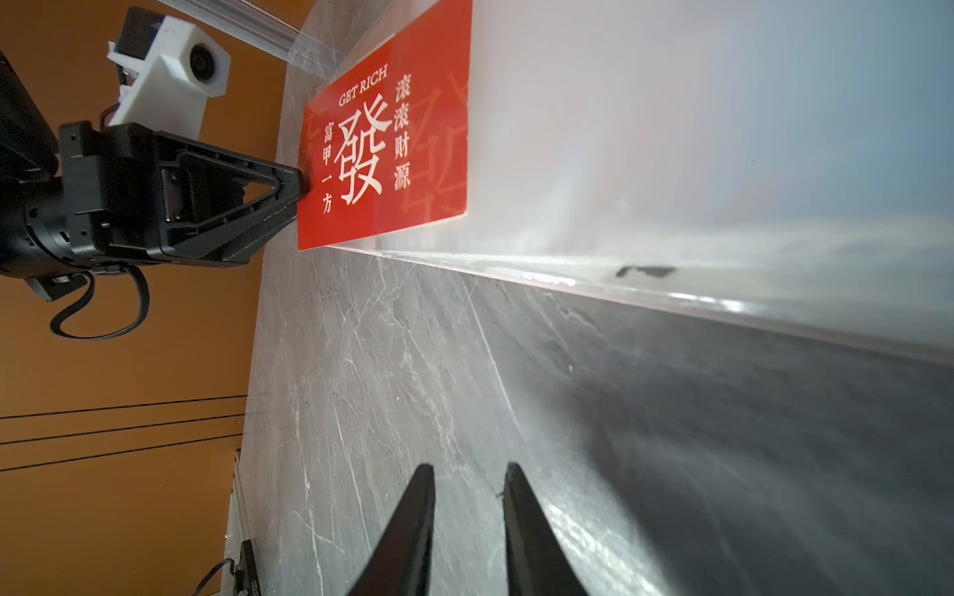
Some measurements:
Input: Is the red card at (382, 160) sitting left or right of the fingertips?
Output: Left
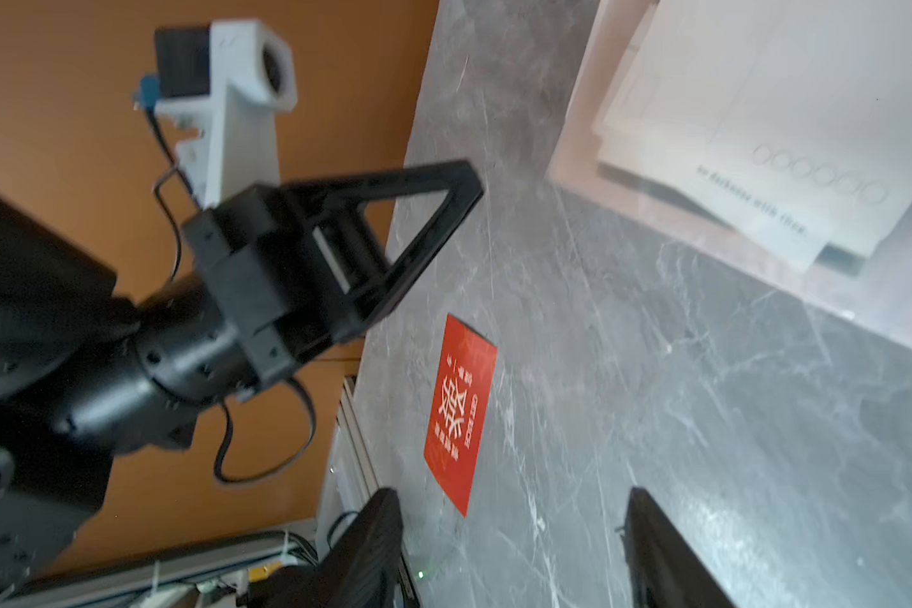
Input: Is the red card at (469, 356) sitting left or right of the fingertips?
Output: Left
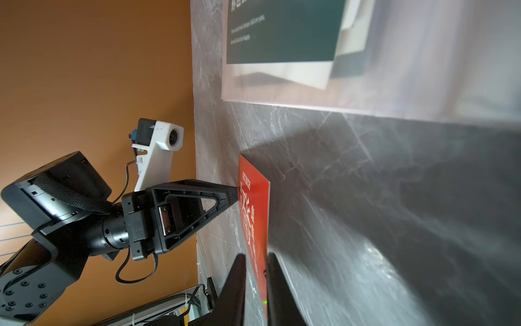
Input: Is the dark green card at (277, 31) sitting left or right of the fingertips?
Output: Right
